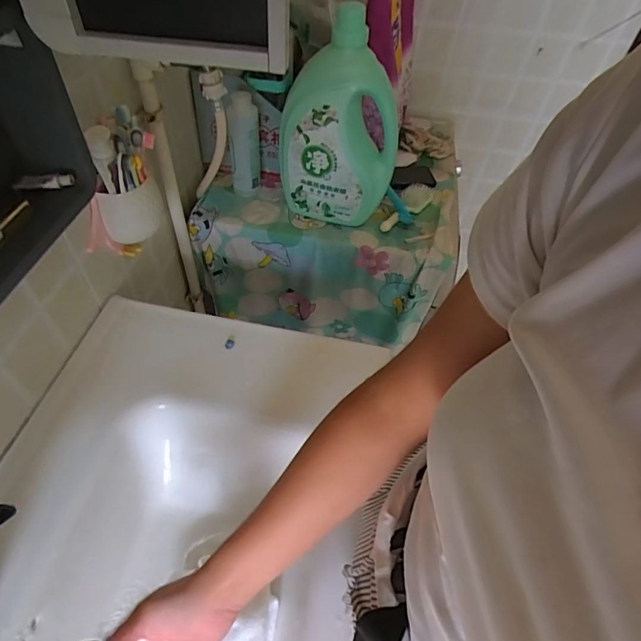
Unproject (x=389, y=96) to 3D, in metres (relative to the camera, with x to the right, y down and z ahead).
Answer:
(0.120, -0.399, 0.749)

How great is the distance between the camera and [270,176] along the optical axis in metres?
0.973

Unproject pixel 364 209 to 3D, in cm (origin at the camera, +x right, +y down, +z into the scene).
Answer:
(8.7, -22.5, 85.1)

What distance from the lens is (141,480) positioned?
1.873ft

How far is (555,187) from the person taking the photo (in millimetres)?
198

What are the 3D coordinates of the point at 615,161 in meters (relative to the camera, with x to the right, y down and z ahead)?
(0.118, -0.064, 0.175)

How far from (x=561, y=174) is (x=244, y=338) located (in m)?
0.527

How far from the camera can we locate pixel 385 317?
0.992 m

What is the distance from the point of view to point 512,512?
17.6cm

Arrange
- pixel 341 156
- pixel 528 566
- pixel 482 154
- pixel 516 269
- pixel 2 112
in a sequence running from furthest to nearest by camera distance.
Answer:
pixel 482 154, pixel 341 156, pixel 2 112, pixel 516 269, pixel 528 566

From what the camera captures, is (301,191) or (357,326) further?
(357,326)

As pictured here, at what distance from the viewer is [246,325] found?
675 millimetres

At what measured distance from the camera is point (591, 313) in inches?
6.78

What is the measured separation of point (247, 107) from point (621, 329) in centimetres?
81.5

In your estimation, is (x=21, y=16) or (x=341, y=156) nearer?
(x=21, y=16)

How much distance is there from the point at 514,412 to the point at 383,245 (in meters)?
0.695

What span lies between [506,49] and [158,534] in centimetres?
127.6

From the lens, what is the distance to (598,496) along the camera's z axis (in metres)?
0.149

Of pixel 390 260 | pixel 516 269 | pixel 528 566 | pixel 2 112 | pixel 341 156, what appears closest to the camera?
pixel 528 566

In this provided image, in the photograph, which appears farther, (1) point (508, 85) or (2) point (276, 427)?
(1) point (508, 85)

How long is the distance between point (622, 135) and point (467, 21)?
1.119 metres

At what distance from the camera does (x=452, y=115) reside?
3.857 feet

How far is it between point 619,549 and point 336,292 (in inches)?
32.56
